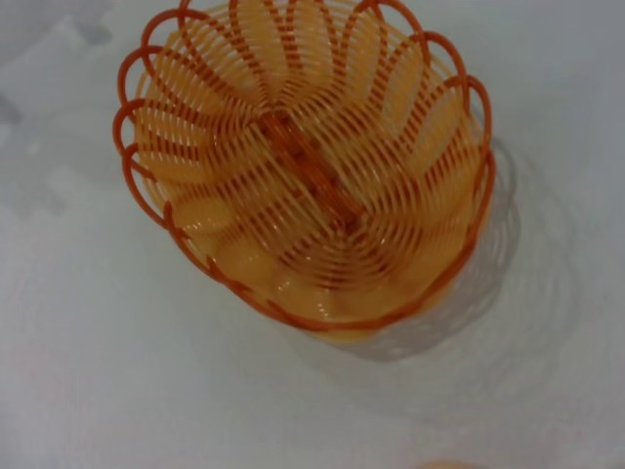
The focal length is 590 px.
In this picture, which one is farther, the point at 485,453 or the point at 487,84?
the point at 487,84

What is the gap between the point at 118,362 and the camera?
266 mm

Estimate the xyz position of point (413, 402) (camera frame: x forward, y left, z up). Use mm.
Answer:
(240, -38, -67)

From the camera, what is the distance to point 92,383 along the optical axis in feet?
0.866

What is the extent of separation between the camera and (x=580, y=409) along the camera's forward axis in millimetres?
229

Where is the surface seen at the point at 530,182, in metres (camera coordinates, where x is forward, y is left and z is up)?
(0.275, -0.098, 0.025)

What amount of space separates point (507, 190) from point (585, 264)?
47 mm

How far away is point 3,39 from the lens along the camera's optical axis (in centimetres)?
37.6

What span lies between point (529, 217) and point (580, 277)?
0.112 ft

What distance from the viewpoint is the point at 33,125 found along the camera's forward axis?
33.9 cm

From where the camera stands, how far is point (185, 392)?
0.839 ft

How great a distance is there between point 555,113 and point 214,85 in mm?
166

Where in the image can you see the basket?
[308, 166]

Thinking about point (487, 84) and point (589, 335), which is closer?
point (589, 335)

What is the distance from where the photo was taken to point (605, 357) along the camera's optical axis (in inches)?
9.31

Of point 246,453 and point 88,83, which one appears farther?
point 88,83

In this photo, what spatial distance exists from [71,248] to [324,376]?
5.68 inches

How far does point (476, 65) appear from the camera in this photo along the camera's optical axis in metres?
0.309
